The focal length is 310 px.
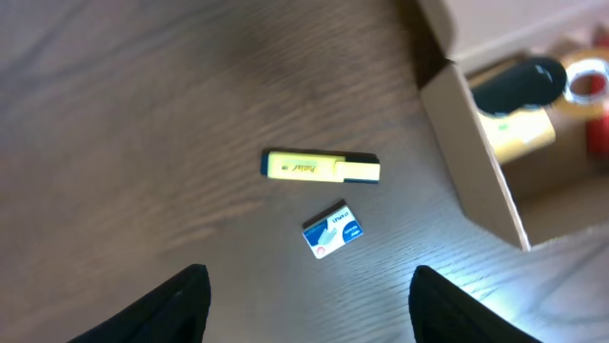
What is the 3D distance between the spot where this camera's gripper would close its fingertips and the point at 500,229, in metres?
0.196

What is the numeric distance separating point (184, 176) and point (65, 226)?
0.524 feet

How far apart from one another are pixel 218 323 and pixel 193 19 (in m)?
0.327

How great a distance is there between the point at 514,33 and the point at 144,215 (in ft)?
1.222

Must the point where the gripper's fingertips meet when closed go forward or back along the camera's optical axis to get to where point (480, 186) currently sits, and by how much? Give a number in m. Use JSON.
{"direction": "forward", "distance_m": 0.140}

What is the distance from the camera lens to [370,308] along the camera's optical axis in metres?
0.316

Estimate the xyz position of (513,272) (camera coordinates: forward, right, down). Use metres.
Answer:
(0.297, 0.200, 0.098)

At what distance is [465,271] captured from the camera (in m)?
0.302

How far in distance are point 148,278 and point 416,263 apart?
0.954 ft

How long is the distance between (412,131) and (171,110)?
0.824ft

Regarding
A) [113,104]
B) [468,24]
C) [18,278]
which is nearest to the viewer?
[468,24]

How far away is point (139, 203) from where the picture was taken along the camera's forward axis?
0.341 metres

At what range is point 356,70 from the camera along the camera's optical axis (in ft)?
1.000

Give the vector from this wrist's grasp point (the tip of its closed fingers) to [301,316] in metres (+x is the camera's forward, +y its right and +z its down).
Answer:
(0.230, -0.005, 0.119)

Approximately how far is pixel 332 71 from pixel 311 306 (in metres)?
0.242

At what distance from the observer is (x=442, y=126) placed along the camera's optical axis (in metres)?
0.275

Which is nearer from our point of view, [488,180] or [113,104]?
[488,180]

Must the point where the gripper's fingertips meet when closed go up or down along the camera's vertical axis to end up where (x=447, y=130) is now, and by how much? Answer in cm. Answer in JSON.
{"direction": "up", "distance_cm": 7.0}

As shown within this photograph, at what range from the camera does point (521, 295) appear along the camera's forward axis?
11.69 inches

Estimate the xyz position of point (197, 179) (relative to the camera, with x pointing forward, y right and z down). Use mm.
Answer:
(331, -118, 8)

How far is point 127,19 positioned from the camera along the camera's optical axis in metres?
0.331

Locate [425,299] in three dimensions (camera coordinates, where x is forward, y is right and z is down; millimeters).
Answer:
(82, 32, 34)

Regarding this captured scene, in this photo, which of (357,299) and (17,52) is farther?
(17,52)

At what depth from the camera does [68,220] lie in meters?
0.353

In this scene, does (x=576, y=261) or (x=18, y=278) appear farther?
(x=18, y=278)

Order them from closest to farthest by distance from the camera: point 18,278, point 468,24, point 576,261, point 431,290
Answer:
point 431,290 → point 468,24 → point 576,261 → point 18,278

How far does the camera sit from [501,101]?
0.855ft
